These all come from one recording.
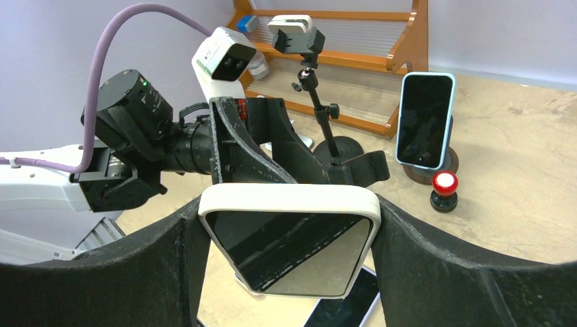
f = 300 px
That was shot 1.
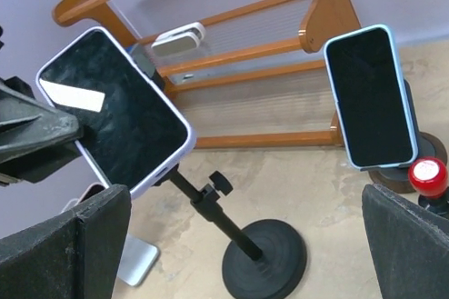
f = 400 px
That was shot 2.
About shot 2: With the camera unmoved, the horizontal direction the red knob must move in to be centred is left.
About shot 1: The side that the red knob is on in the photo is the right.
